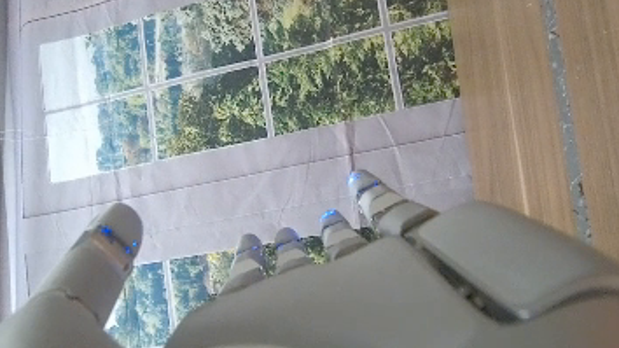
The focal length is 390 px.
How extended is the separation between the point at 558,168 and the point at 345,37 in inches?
14.22

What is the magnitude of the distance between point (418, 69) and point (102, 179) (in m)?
0.527

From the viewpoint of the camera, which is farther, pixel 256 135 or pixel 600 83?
pixel 256 135

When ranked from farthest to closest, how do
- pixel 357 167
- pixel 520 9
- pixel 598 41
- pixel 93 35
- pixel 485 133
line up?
pixel 93 35 → pixel 357 167 → pixel 485 133 → pixel 520 9 → pixel 598 41

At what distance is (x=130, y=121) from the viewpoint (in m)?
0.632

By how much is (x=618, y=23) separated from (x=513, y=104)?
0.160m

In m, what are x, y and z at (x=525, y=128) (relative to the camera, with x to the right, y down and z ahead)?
(0.200, -0.039, 0.385)

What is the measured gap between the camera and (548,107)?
341mm

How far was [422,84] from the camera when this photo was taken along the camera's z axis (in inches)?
23.23

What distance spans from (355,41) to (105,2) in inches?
17.21

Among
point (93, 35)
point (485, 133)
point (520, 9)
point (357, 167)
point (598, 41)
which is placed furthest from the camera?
point (93, 35)

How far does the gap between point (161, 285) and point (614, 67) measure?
0.585 metres

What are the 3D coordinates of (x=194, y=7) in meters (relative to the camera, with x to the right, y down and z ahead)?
(-0.192, -0.252, 0.638)

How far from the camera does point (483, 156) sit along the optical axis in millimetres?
506

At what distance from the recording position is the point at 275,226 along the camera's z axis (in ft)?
1.941

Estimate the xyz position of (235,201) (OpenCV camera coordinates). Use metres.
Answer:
(-0.118, 0.040, 0.601)

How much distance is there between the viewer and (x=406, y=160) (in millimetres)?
585

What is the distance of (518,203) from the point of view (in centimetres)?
41.9

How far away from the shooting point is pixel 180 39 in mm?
636

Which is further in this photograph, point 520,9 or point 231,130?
point 231,130

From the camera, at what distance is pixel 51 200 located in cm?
63.2

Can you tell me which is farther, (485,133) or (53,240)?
(53,240)

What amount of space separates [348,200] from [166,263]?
0.978 ft
